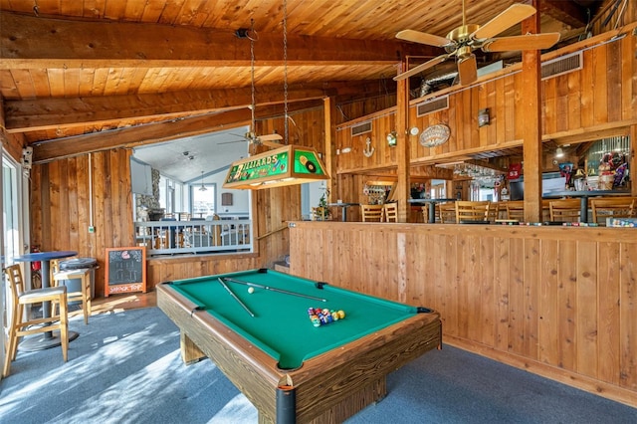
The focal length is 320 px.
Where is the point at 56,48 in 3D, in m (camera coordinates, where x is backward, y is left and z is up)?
(-2.62, 2.14, 1.34)

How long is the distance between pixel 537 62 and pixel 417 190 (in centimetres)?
729

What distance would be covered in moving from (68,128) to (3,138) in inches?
62.9

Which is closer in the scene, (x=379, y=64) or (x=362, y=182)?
(x=379, y=64)

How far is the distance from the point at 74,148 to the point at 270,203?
11.9 feet

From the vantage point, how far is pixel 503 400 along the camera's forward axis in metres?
2.44

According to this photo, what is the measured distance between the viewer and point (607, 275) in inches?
98.3

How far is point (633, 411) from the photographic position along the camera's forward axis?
2314 millimetres

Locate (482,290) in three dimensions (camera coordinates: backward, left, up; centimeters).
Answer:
(-329, -168, -80)

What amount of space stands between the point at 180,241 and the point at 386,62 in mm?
5203

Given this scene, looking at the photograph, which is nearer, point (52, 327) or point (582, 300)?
point (582, 300)

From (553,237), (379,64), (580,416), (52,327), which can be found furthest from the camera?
(379,64)

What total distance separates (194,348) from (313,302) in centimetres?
141

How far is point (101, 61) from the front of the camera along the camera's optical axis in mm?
2801

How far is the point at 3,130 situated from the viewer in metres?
3.53

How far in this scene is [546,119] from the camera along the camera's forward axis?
4238 mm

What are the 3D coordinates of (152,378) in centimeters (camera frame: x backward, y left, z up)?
(-278, 144, -145)

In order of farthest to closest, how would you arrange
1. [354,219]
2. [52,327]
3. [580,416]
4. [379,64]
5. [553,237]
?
[354,219]
[379,64]
[52,327]
[553,237]
[580,416]

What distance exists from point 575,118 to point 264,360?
15.2ft

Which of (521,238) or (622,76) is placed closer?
(521,238)

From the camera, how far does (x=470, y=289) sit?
11.1 feet

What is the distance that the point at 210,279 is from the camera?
3266mm

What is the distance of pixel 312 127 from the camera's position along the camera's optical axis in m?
7.79
